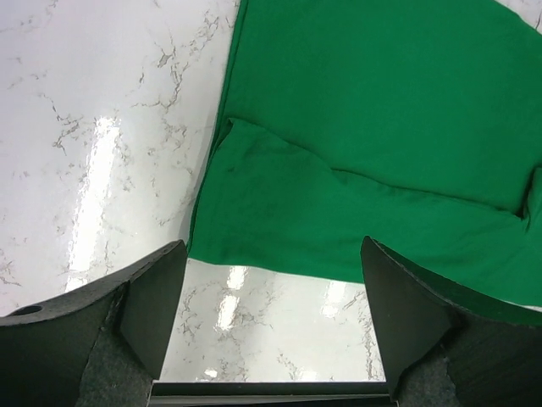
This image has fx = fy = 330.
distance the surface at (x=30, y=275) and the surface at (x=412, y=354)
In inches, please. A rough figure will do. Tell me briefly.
The surface at (x=412, y=354) lies at a distance from the surface at (x=30, y=275) of about 11 in.
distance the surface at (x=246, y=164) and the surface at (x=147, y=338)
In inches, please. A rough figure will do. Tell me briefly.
The surface at (x=147, y=338) lies at a distance from the surface at (x=246, y=164) of about 8 in.
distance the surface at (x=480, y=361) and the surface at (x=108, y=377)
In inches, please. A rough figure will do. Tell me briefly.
The surface at (x=108, y=377) lies at a distance from the surface at (x=480, y=361) of about 3 in.
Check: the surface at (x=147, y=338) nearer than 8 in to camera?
yes
